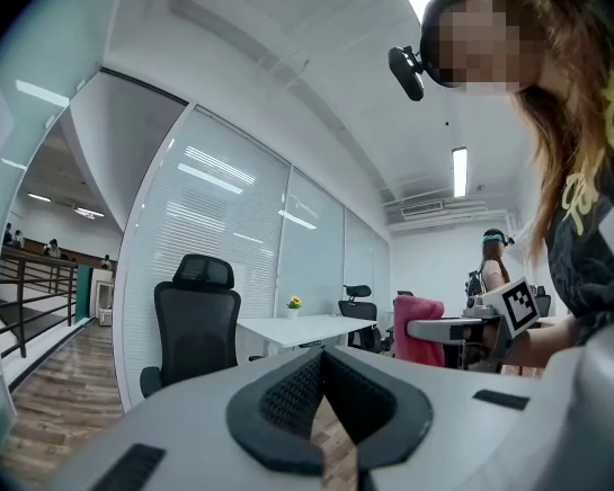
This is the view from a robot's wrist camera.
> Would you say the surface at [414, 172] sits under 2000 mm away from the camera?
No
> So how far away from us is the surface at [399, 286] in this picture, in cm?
Approximately 363.7 cm
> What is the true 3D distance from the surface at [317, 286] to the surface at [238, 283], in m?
Approximately 0.903 m
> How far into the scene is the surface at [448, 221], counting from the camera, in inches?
Approximately 120.2 in
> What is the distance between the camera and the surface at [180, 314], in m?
Approximately 0.791 m
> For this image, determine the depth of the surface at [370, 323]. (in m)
Approximately 1.426 m
